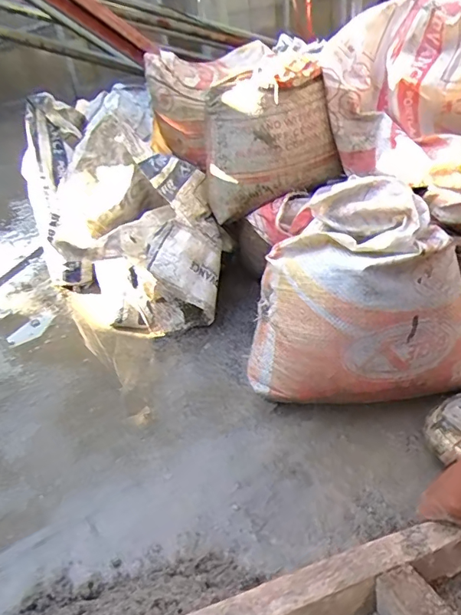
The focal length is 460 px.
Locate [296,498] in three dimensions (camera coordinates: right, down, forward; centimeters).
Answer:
(9.0, 25.9, 62.3)

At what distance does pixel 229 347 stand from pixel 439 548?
0.484 m

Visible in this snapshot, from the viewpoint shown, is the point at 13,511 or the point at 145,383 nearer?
the point at 13,511

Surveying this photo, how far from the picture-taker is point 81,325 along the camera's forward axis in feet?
3.339

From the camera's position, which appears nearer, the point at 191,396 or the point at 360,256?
the point at 360,256

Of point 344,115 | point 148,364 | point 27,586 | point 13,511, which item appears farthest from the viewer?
point 148,364

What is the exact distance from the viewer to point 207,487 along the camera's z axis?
64.1cm

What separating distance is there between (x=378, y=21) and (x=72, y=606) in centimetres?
94.4

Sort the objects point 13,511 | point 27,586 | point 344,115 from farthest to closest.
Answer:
1. point 344,115
2. point 13,511
3. point 27,586

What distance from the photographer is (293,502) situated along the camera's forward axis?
0.617 m

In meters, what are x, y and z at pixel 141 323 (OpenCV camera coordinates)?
(-0.189, 0.033, 0.973)

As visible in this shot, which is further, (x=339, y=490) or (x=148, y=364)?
(x=148, y=364)

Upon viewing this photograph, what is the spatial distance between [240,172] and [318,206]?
0.770ft

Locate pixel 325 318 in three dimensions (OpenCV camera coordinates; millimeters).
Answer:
(132, 15, 636)

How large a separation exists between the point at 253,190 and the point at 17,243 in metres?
0.938

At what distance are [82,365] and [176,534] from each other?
41.2cm

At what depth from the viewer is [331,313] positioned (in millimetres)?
632

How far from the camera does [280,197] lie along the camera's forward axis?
853mm

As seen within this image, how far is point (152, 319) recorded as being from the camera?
90.1cm

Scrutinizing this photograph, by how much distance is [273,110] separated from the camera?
769mm

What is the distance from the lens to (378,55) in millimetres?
772

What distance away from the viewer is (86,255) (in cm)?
83.2

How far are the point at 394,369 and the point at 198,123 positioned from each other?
0.739 meters
